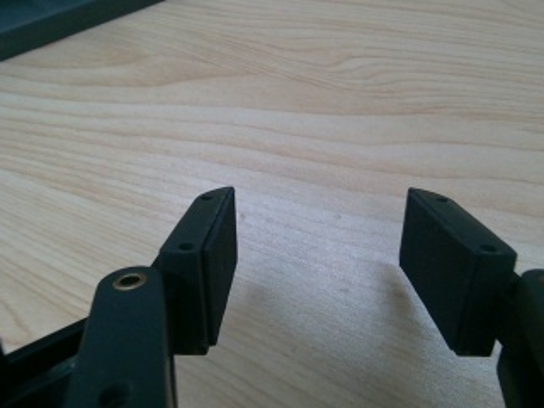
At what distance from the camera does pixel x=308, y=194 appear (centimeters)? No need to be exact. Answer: Somewhere near 13 centimeters.
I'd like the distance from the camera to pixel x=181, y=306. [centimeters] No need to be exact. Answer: Roughly 7 centimeters.
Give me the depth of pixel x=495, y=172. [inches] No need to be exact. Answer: Pixel x=495, y=172 sits about 5 inches away.
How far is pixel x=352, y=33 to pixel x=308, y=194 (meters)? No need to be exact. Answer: Around 0.10 meters, point to point.
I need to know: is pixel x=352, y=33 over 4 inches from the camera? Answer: Yes.
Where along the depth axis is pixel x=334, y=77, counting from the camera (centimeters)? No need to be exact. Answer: 17 centimeters or so.
